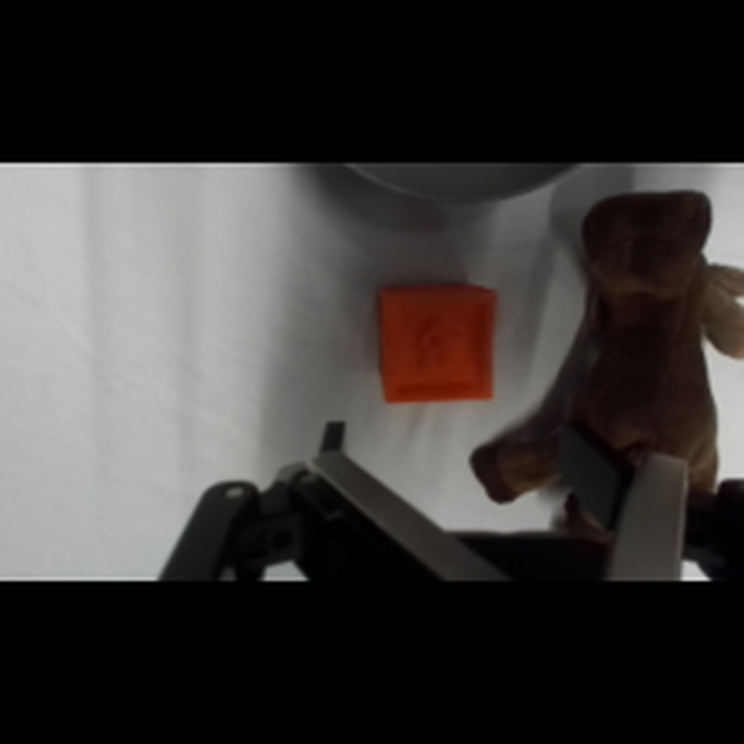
1. If the brown toy at (x=639, y=333) and the red cube at (x=436, y=343) exchange spots in this image, where does the brown toy at (x=639, y=333) sit relative to the red cube at (x=436, y=343), left or right?
left
2. Tapping the brown toy at (x=639, y=333) on its left edge sends it which way, away from the centre or toward the centre of the image?
away from the centre
